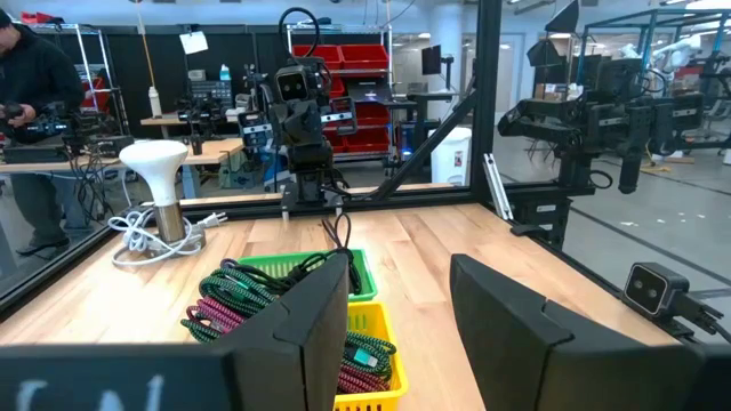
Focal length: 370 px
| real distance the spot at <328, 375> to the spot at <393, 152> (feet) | 13.5 |
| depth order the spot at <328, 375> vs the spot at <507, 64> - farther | spot at <507, 64> |
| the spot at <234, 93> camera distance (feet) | 14.6 |
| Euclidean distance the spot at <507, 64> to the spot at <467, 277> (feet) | 16.6 |
